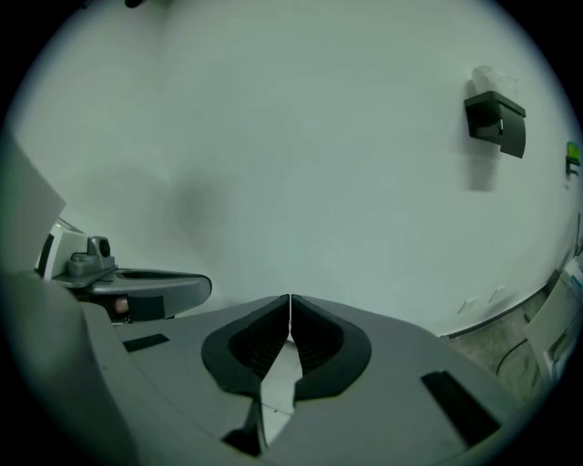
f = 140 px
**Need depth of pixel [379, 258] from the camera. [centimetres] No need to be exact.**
36cm

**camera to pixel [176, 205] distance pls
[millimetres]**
503mm

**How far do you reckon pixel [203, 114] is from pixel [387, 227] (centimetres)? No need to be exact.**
65cm

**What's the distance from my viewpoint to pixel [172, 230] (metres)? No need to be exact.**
0.48m

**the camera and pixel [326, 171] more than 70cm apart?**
no

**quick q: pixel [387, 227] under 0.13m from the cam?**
no

